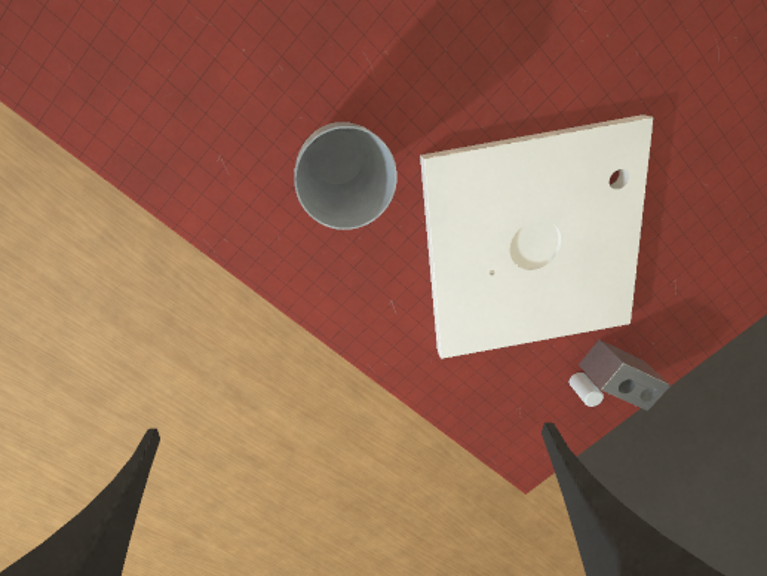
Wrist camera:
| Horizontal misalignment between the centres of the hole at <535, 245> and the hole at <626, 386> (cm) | 18.1 |
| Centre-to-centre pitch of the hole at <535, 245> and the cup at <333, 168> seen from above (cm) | 20.3 |
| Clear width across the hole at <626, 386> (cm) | 1.8 |
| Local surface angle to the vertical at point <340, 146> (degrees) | 90 |
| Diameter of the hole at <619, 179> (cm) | 1.8 |
